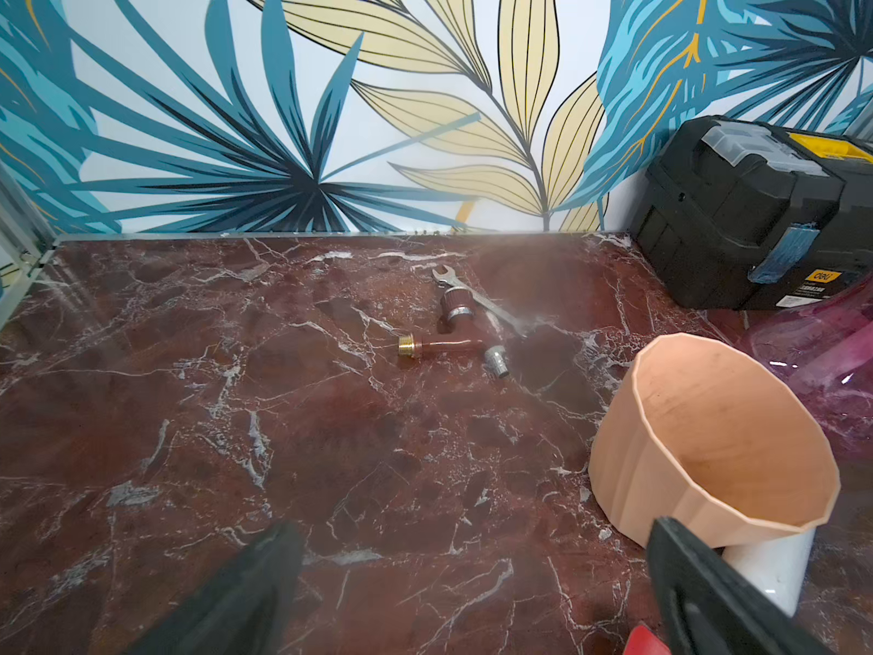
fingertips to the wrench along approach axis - 35.4cm
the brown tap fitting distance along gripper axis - 27.9cm
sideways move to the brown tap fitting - Left 0.4cm
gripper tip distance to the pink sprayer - 42.7cm
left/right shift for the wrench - Right 1.7cm
